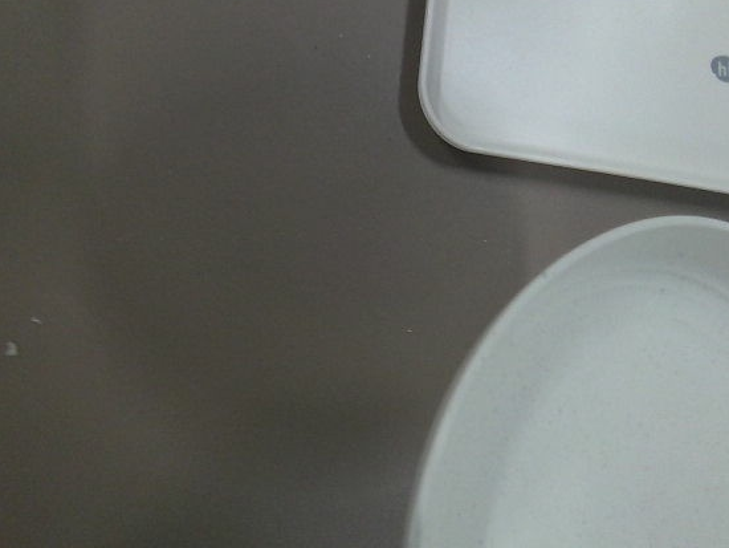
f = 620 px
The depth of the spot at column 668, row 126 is 36.2 centimeters.
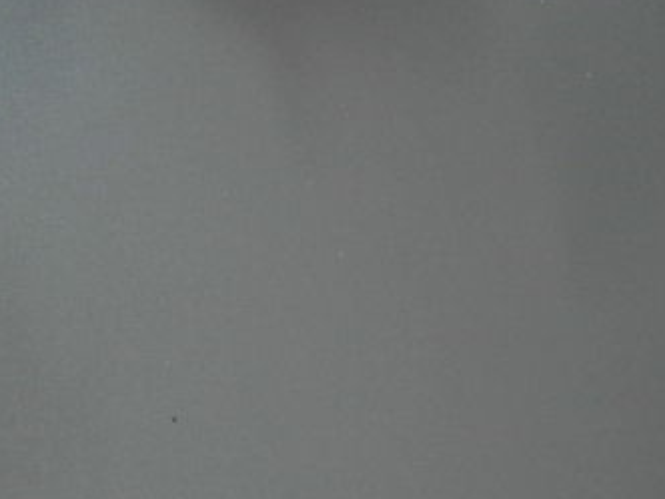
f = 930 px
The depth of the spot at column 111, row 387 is 33.7 centimeters.
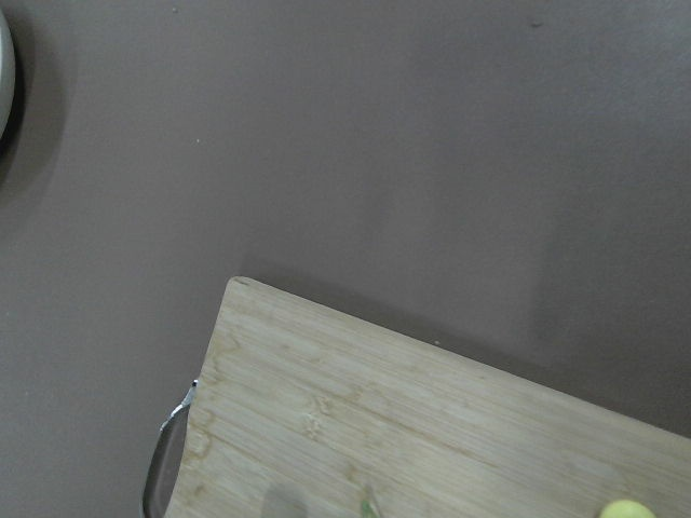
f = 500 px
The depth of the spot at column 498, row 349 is 24.3 centimeters.
